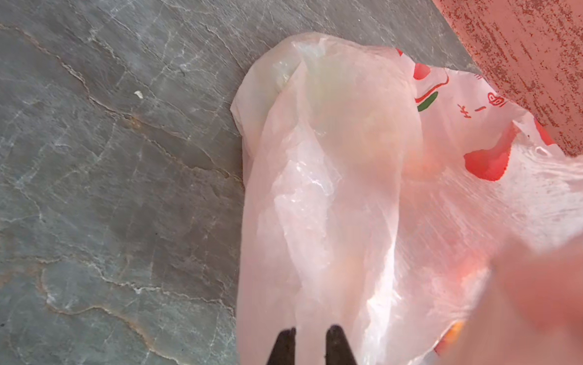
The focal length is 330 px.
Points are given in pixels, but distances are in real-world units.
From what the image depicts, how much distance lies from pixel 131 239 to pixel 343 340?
6.28 inches

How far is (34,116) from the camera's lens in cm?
19.4

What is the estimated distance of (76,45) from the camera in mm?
215

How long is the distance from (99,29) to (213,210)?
13.6cm

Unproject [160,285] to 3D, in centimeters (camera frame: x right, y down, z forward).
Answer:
(-7.8, 5.7, 20.9)

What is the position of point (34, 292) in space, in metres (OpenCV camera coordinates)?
(-0.128, 0.051, 0.178)

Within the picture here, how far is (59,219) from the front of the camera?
190 mm

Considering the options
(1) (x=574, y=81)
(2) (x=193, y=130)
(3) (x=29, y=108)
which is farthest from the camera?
(1) (x=574, y=81)

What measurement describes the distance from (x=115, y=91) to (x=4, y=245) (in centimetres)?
9.9

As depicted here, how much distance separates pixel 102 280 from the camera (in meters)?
0.195

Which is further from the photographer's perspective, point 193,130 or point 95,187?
point 193,130

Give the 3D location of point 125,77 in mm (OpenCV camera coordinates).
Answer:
(-111, -66, 226)

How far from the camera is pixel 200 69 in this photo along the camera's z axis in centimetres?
25.8

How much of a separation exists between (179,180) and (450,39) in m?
0.502

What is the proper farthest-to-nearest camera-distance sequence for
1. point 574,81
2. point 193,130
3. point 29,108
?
point 574,81 → point 193,130 → point 29,108

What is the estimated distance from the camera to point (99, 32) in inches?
8.82

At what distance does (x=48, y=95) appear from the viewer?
200 mm

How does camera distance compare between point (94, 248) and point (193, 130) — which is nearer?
point (94, 248)

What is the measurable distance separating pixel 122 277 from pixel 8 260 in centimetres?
5.2

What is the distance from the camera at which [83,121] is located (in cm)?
20.7

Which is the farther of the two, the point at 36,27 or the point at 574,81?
the point at 574,81

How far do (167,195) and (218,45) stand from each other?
4.93 inches

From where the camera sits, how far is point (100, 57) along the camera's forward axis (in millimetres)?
221
